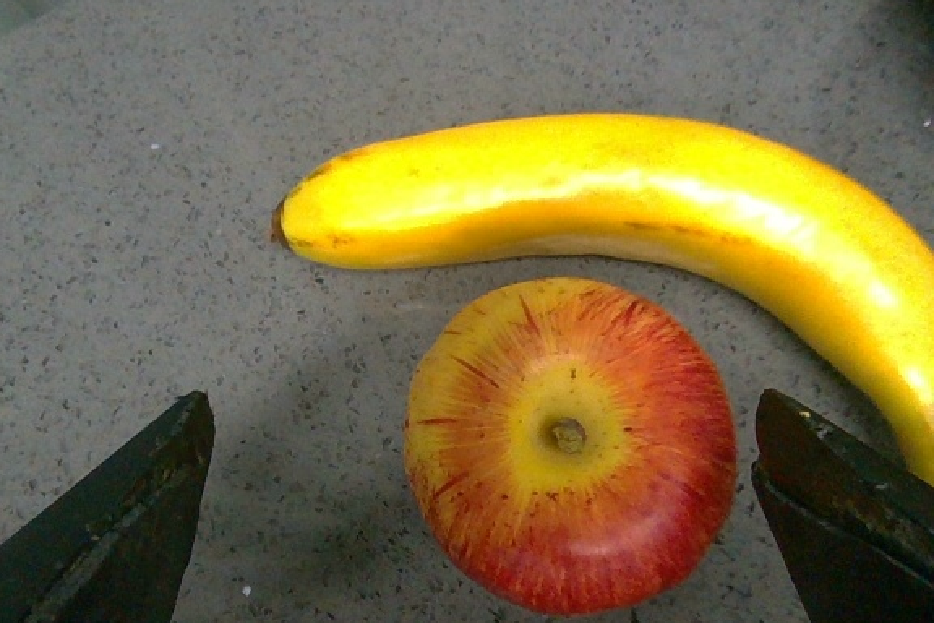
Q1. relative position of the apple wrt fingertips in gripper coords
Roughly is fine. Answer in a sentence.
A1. To land the fingertips on the apple, translate the gripper 0.02 m right, 0.02 m down and 0.01 m forward.

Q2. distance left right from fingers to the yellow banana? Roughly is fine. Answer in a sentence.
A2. The left/right displacement of the yellow banana relative to the tool tip is 0.07 m right.

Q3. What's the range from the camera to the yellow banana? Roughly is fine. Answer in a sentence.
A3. The distance from the camera to the yellow banana comes out to 0.17 m.

